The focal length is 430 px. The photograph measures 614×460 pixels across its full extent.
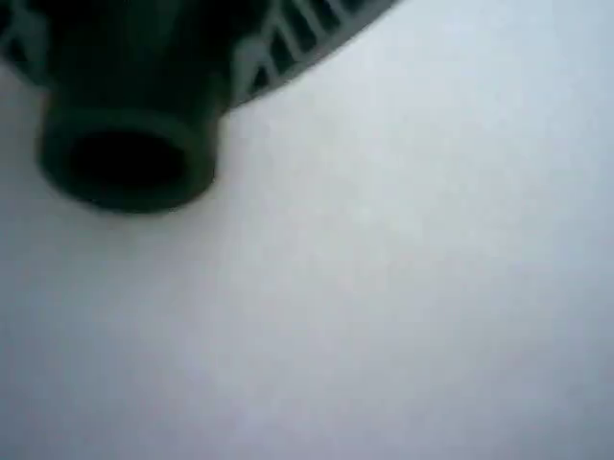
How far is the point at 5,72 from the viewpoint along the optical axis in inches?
4.80

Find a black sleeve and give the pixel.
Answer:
(126, 158)
